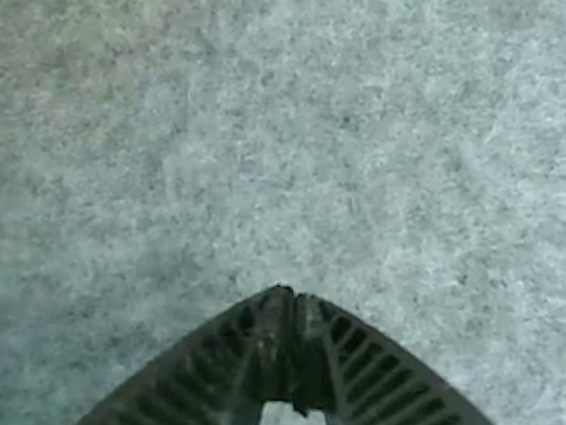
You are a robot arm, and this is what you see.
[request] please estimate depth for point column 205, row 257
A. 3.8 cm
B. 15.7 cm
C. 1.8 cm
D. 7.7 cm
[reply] B. 15.7 cm
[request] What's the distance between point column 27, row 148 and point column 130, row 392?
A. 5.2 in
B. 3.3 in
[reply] B. 3.3 in
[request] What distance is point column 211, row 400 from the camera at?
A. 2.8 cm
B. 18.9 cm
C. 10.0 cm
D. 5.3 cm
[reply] C. 10.0 cm
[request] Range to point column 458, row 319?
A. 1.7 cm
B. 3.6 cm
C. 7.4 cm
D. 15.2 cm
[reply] D. 15.2 cm
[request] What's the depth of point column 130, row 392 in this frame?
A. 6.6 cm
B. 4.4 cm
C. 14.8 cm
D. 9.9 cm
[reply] D. 9.9 cm
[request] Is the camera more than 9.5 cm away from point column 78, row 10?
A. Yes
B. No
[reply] A. Yes
